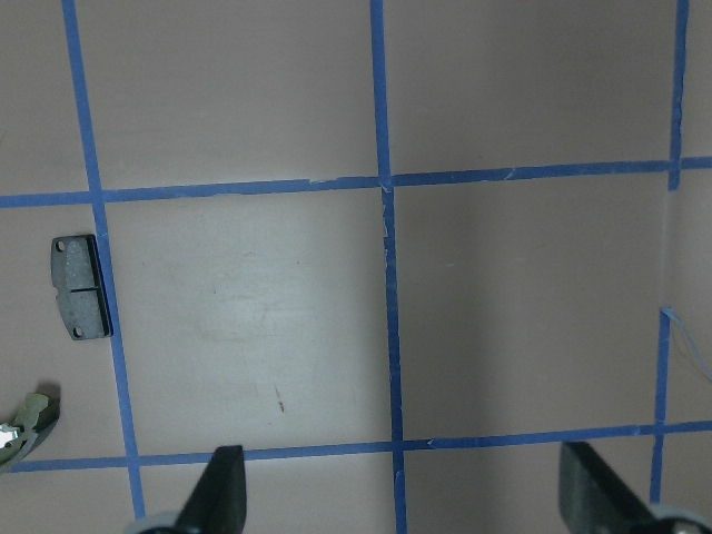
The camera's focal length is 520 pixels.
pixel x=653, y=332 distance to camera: 18.0 inches
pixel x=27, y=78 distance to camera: 16.1 inches
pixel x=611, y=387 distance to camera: 18.4 inches
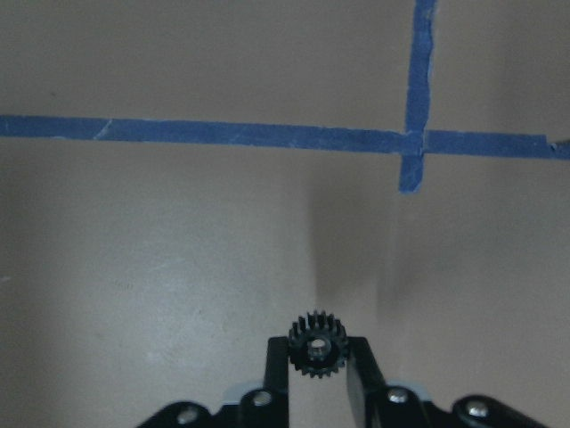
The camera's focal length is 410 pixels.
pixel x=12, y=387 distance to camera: 8.3 inches
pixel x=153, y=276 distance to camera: 7.8 inches
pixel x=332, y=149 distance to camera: 7.2 inches
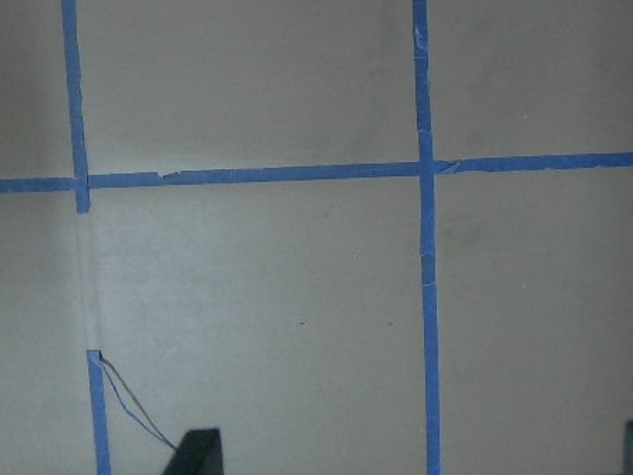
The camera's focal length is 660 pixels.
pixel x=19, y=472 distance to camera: 20.7 inches
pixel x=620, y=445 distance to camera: 19.1 inches
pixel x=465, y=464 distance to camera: 19.6 inches
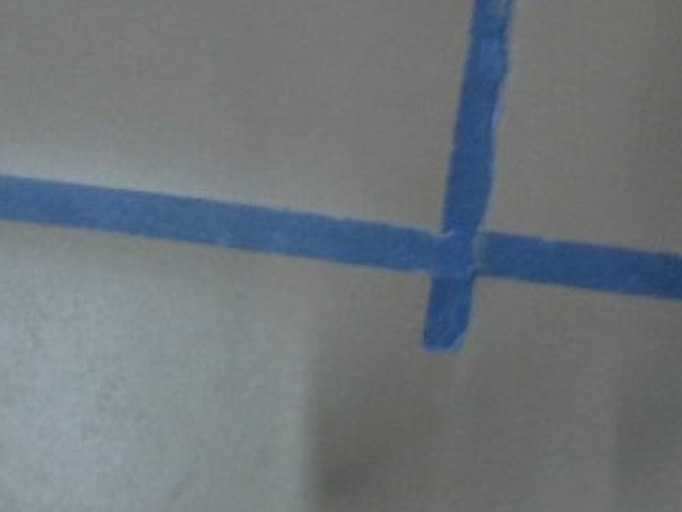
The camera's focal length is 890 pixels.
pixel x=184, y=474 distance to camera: 8.0 inches
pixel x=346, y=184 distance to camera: 7.8 inches
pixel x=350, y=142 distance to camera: 7.8 inches
